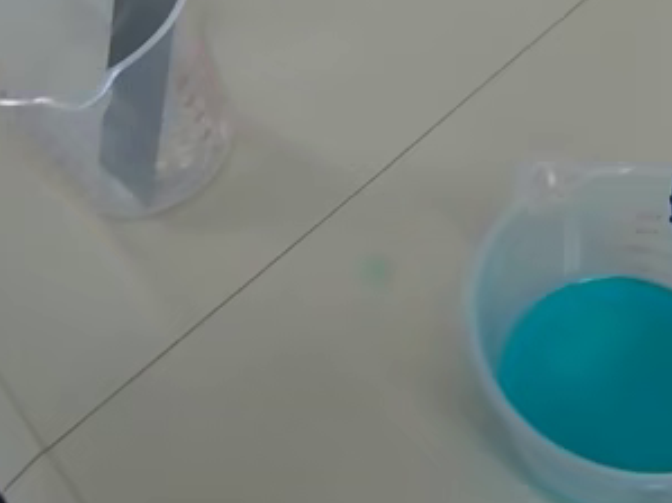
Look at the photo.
Depth-wise, point <531, 162> exceeds point <551, 279> by 81 mm.
In camera coordinates, point <612, 483> has a depth of 248 mm.
The scene depth at point <383, 140> is 385 mm.
